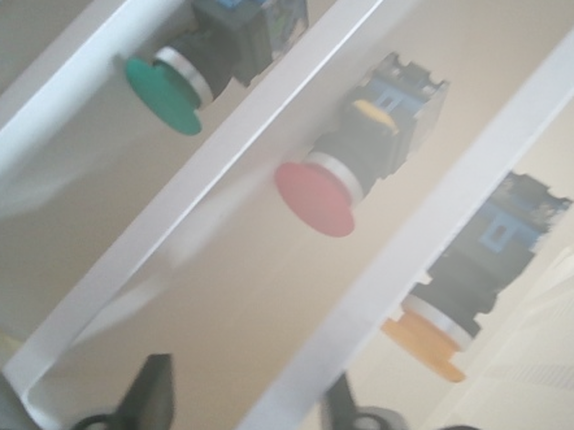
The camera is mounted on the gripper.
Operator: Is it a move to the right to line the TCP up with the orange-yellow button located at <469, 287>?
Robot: Yes
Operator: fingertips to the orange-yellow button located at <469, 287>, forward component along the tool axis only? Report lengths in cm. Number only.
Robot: 3.7
